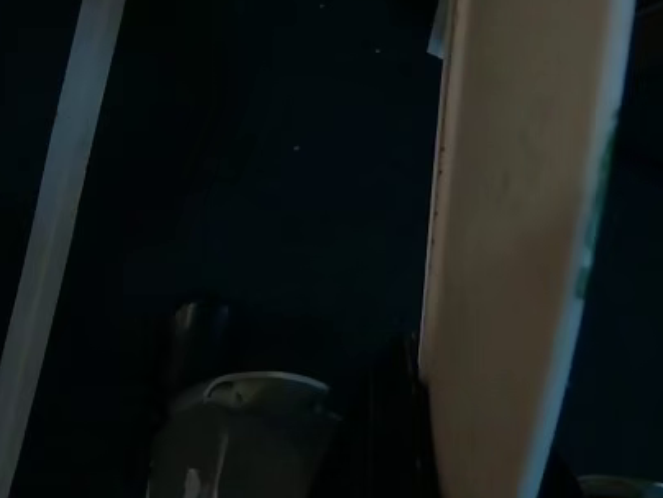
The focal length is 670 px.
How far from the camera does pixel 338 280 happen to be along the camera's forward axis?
2.169ft

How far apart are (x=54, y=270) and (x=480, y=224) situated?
598 mm

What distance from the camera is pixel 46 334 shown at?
60.6 centimetres

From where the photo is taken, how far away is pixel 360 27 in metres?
0.662

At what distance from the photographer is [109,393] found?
597 millimetres

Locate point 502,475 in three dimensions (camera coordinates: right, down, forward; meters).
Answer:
(0.016, 0.021, 0.059)

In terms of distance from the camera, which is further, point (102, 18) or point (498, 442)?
point (102, 18)

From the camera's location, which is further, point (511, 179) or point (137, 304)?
point (137, 304)

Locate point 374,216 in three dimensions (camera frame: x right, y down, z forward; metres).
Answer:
(0.044, -0.033, 0.670)

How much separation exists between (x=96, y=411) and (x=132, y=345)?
0.064 metres

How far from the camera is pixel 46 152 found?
588mm

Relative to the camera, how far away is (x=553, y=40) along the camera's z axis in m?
0.058

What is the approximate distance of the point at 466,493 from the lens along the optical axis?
0.215 ft

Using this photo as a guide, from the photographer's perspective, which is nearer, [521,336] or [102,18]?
[521,336]

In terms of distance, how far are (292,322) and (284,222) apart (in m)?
0.096

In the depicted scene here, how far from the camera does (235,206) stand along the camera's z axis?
629 millimetres

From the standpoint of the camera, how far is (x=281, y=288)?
2.114ft

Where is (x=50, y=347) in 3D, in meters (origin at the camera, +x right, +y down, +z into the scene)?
(-0.239, 0.085, 0.589)

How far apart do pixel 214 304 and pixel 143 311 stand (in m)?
0.062

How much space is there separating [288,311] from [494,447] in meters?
0.589
